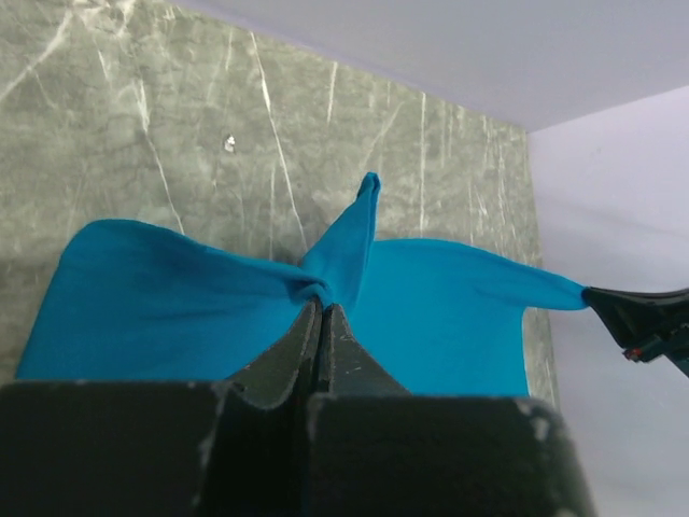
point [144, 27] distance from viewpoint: 26.1 centimetres
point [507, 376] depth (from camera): 58.9 centimetres
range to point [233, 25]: 31.0 centimetres
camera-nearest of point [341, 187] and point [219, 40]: point [219, 40]
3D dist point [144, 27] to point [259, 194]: 12.6 centimetres
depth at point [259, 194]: 31.3 centimetres
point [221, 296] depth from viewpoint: 27.5 centimetres
